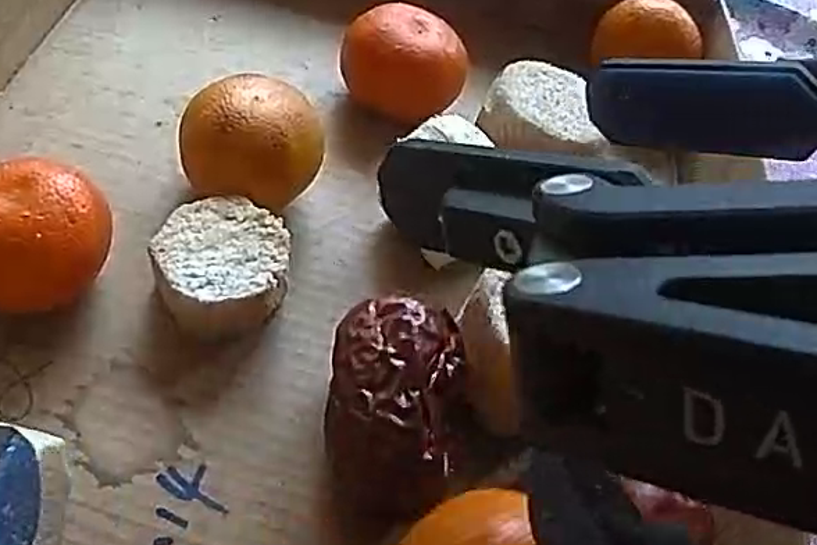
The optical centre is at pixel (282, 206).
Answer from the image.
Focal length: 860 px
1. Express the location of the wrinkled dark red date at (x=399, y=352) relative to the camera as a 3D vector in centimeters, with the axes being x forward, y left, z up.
15.6, -2.1, -2.6
